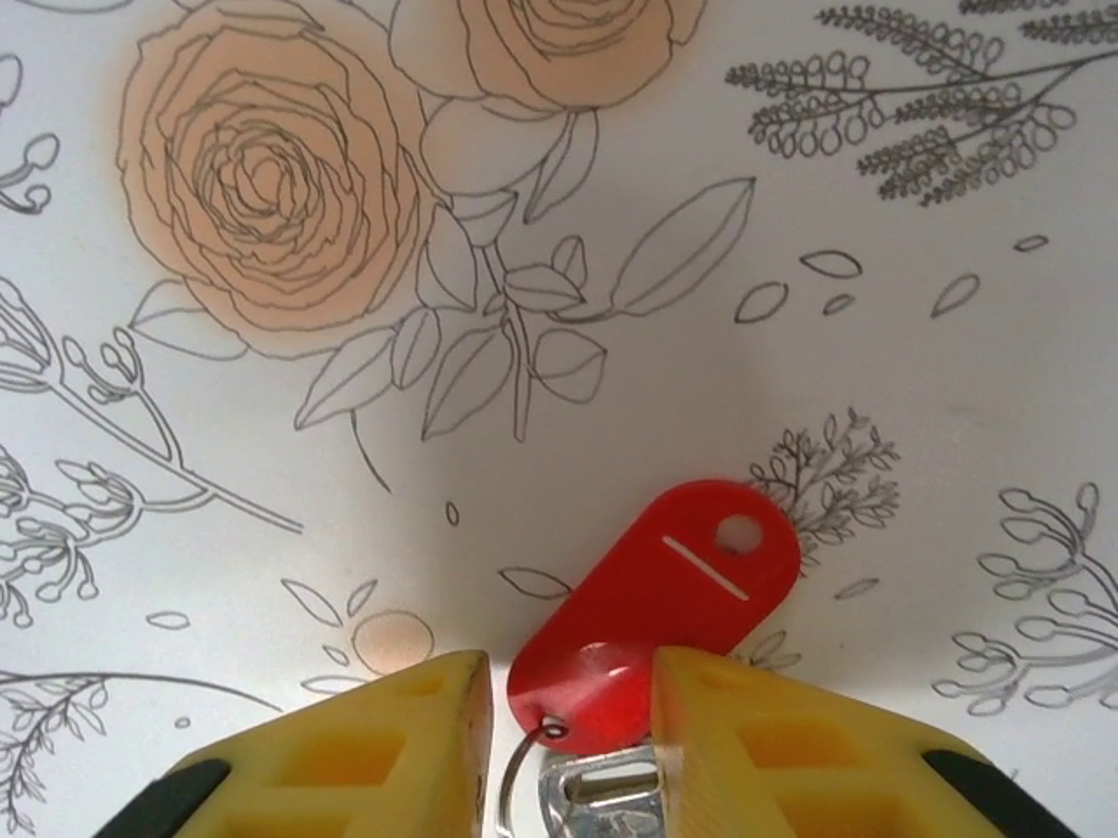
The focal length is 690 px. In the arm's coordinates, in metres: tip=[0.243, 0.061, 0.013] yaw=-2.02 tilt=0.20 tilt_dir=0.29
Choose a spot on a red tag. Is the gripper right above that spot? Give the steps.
Red tag: pixel (666, 589)
Going straight down, the gripper lands at: (573, 675)
Offset right in the image ≈ 0.012 m
Offset up in the image ≈ 0.014 m
Image right, in the arm's axes = (cos(yaw), sin(yaw)) = (cos(-2.02), sin(-2.02)) = (-0.434, -0.901)
Image up, in the arm's axes = (-sin(yaw), cos(yaw)) = (0.901, -0.434)
Move = offset right * image right + offset up * image up = 0.012 * (-0.434, -0.901) + 0.014 * (0.901, -0.434) = (0.007, -0.017) m
Goal = tip + move = (0.243, 0.061) + (0.007, -0.017) = (0.250, 0.044) m
Distance to move = sqrt(0.007^2 + (-0.017)^2) = 0.018 m
Lined up (within 0.02 m)? 0.018 < 0.02, so yes
